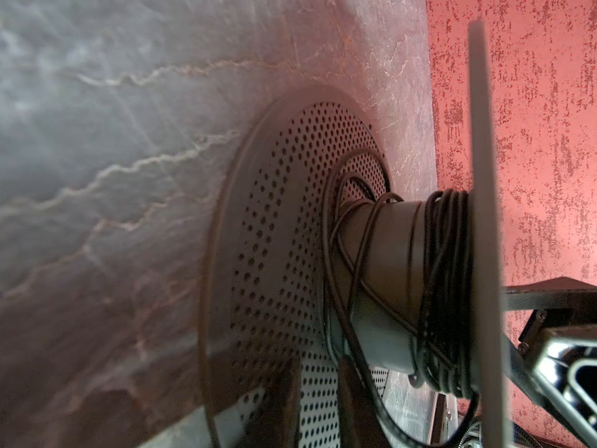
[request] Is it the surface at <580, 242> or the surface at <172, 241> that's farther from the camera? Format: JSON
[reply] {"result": "surface at <580, 242>"}
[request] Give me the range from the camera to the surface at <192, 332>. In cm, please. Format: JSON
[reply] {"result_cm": 7.1}
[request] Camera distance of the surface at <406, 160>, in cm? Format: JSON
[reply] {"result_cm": 26.8}
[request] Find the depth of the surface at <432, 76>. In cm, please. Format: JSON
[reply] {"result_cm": 47.4}
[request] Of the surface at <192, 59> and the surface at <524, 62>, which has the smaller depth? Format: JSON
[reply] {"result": "surface at <192, 59>"}
